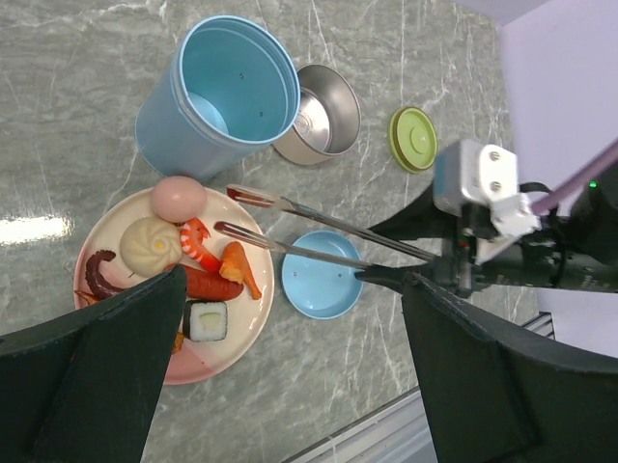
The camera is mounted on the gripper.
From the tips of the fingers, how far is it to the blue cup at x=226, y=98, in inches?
12.9
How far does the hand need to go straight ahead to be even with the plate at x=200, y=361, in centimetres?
7.0
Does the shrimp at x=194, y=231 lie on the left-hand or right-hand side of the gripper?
left
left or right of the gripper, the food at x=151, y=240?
left
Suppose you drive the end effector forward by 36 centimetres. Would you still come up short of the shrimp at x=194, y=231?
No.
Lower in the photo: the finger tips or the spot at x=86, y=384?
The spot at x=86, y=384.
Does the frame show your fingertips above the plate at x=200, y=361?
Yes.
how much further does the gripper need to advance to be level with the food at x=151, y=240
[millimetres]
137
